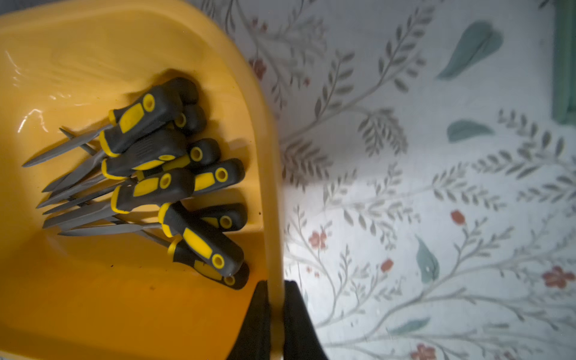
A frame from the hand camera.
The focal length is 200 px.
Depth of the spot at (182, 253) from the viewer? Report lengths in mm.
approximately 140 millimeters
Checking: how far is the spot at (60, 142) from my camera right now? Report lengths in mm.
approximately 156 millimeters
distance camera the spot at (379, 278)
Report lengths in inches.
approximately 5.5 inches
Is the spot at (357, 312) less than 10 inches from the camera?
yes
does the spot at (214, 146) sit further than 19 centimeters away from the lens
no
